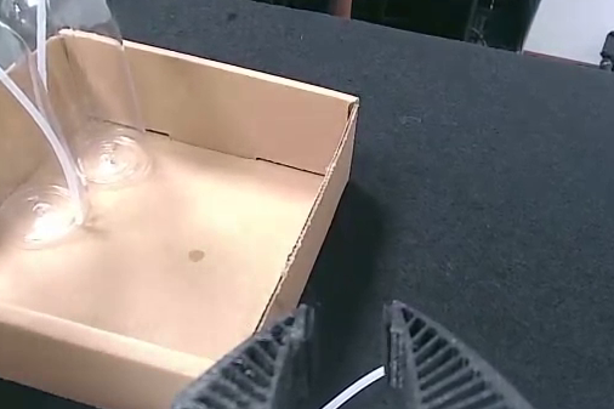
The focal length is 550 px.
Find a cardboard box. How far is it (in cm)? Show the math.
Location: (107, 319)
Endpoints: (104, 407), (211, 62)
Size in the image = √((211 − 104)² + (407 − 62)²) = 361 px
Real size ≈ 18.7 cm
Distance = focal length × real size ÷ size in the image = 550 × 18.7 ÷ 361 = 28.5 cm
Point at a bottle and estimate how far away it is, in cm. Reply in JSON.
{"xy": [50, 1], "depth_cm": 24.2}
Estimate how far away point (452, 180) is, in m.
0.36
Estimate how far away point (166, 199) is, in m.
0.32
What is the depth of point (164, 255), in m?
0.29
